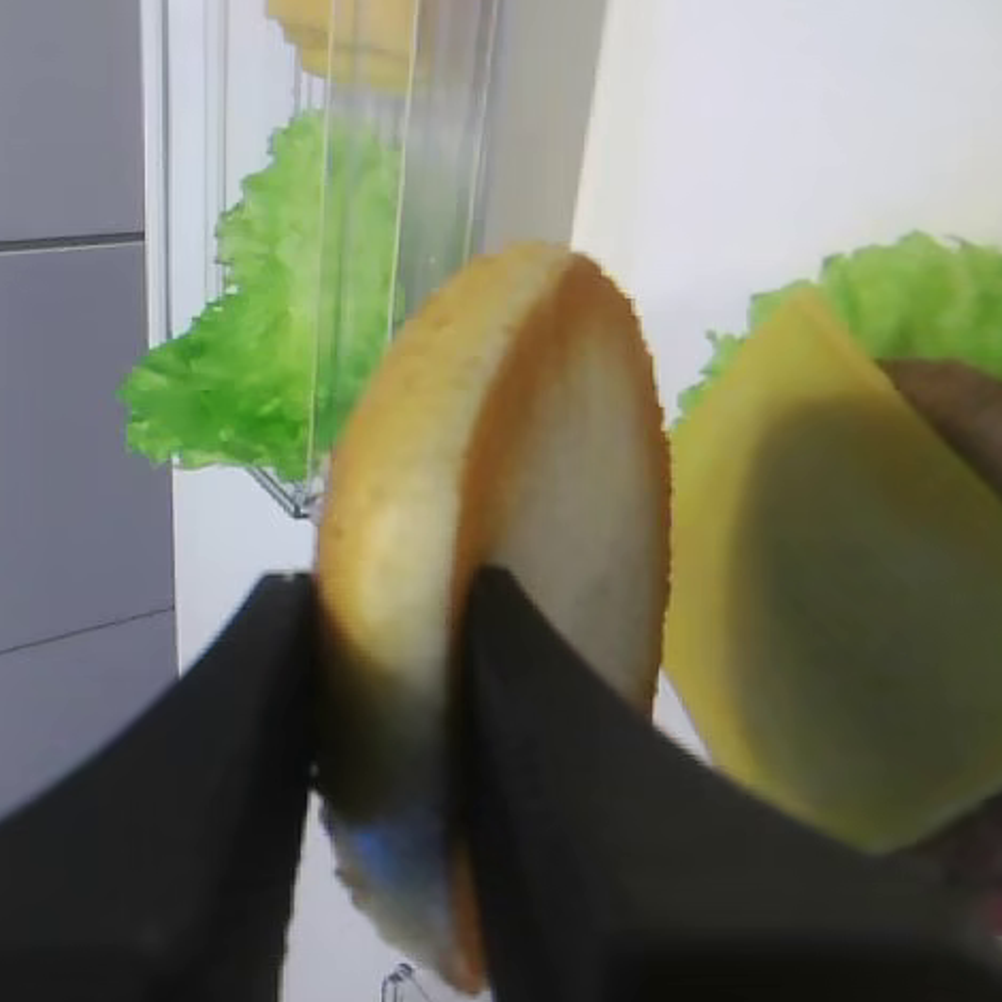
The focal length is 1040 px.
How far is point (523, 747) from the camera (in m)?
0.080
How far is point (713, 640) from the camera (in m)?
0.205
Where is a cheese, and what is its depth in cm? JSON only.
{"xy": [862, 619], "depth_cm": 17.5}
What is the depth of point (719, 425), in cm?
19.9
